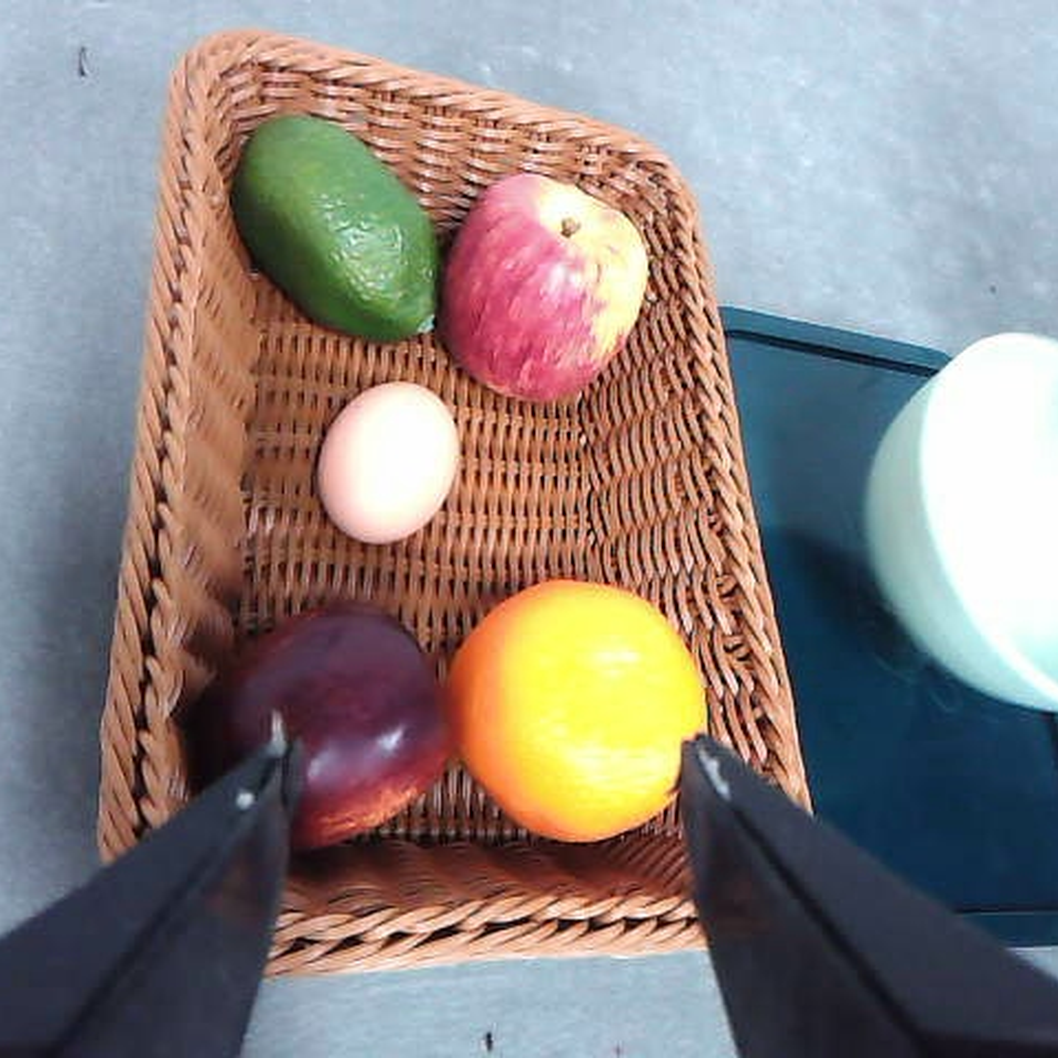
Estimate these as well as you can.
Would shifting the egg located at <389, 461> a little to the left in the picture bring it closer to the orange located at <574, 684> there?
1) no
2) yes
1) no
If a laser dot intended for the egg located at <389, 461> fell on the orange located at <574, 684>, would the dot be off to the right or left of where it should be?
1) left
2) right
2) right
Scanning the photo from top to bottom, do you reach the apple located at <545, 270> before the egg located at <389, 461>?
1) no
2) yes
2) yes
